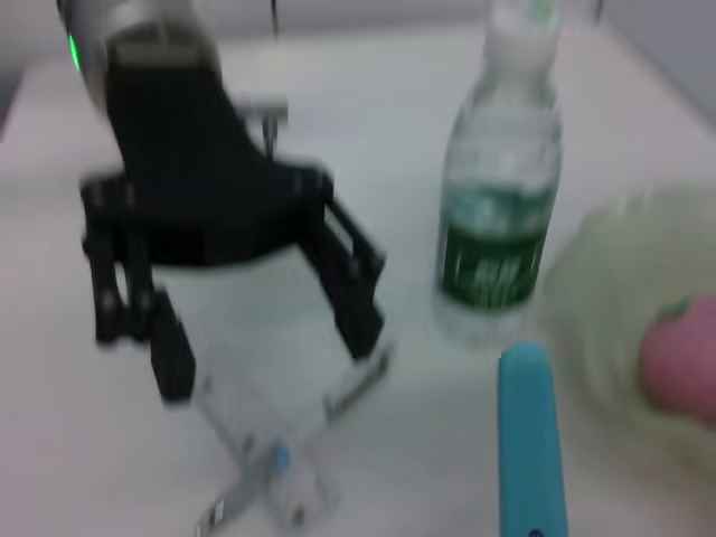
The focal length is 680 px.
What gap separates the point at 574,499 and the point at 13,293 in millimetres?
354

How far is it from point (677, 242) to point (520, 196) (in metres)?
0.14

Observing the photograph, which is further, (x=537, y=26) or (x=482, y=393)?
(x=482, y=393)

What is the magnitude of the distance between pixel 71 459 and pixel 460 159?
0.811 ft

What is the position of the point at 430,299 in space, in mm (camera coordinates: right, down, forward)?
(41, 18, 429)

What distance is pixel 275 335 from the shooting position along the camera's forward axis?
0.41 meters

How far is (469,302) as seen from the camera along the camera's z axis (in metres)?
0.38

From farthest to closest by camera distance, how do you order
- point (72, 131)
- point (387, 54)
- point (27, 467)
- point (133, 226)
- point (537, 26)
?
1. point (387, 54)
2. point (72, 131)
3. point (27, 467)
4. point (537, 26)
5. point (133, 226)

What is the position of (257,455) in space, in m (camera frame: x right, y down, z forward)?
(-0.053, 0.092, 0.339)

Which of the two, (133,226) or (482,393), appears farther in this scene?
(482,393)

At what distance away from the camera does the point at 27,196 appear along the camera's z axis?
0.51 m

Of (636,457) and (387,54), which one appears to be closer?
(636,457)

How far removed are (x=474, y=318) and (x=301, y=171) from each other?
0.16 m

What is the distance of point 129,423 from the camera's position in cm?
36.1

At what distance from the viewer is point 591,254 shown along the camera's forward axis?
1.281 ft

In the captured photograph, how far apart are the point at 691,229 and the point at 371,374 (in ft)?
0.70

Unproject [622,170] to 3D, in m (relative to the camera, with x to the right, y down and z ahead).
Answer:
(0.202, -0.079, 0.536)

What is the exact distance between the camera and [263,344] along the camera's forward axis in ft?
1.32

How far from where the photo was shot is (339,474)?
0.34 meters

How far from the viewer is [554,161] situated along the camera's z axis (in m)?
0.33

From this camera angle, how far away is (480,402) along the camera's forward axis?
37.1 centimetres

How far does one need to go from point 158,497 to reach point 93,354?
10.8 cm

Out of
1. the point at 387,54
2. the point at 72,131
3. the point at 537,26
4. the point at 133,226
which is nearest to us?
the point at 133,226
